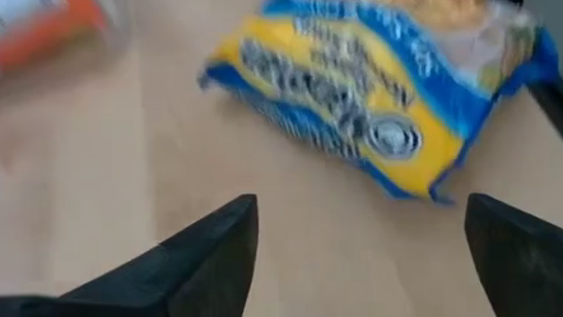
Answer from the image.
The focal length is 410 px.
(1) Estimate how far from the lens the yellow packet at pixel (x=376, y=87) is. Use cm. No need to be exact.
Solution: 16 cm
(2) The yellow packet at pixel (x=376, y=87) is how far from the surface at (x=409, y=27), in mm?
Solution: 37 mm
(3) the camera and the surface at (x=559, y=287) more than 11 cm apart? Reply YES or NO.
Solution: NO
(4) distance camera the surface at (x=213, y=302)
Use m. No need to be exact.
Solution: 0.08 m
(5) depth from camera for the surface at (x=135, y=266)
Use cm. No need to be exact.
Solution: 7 cm
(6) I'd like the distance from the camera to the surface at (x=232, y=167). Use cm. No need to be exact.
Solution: 20 cm
